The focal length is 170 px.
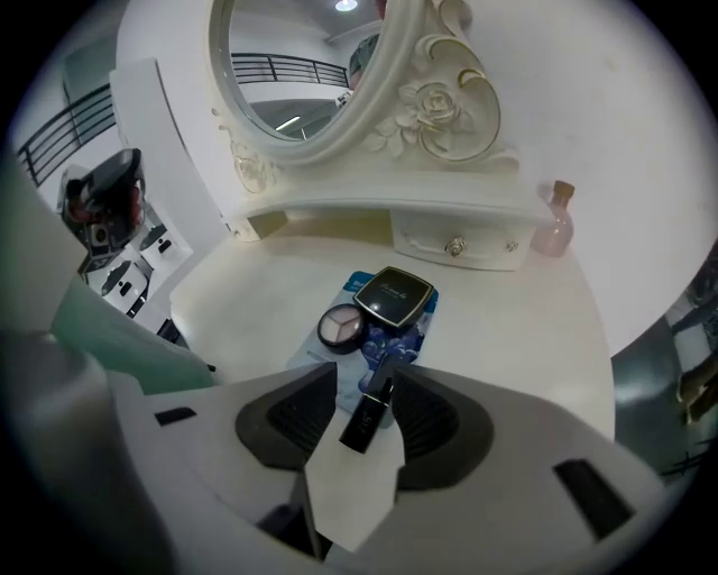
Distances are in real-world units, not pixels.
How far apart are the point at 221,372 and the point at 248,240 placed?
40.4 centimetres

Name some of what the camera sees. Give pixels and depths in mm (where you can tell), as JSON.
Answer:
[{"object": "dark tube", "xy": [367, 414]}, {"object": "blue packet", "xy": [410, 338], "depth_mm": 154}, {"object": "round eyeshadow pan", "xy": [339, 327], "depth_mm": 164}, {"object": "small pink bottle", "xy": [555, 226]}, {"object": "square black compact", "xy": [393, 298], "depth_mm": 171}]

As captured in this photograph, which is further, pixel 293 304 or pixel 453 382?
pixel 293 304

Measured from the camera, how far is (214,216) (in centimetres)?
72.9

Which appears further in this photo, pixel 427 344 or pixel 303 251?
pixel 303 251

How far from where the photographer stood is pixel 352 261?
0.268 metres

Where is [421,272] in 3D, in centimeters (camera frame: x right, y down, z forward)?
(7.8, -1.5, 21.9)

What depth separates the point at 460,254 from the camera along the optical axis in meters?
0.184

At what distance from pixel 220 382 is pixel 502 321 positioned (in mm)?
340

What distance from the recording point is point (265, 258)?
1.144ft

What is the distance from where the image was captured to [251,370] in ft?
0.548

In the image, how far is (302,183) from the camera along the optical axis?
1.203ft

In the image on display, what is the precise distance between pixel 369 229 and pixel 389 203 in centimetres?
14.9

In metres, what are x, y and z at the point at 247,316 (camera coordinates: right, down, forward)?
(-0.183, 0.052, 0.233)

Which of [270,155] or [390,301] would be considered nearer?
[390,301]

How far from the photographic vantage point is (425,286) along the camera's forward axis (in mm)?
173

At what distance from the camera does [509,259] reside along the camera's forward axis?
16.4cm

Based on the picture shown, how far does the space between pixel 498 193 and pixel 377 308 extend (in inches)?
7.48
